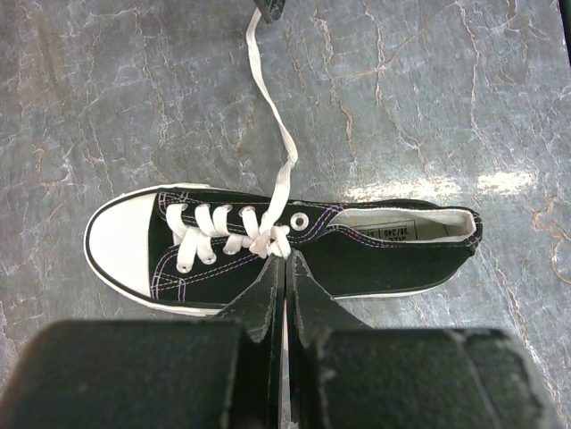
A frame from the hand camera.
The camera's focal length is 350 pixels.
Operator: Say which is nearer to the lens: the surface at (x=508, y=340) or the surface at (x=475, y=142).
Robot: the surface at (x=508, y=340)
Operator: I want to know how far the surface at (x=135, y=147) is from the camera. (Unit: centimetres)
Robot: It's 28.8 cm away.
Operator: Need depth of the surface at (x=70, y=300) from the camera. (Unit: centimetres)
Robot: Depth: 27.5 cm.
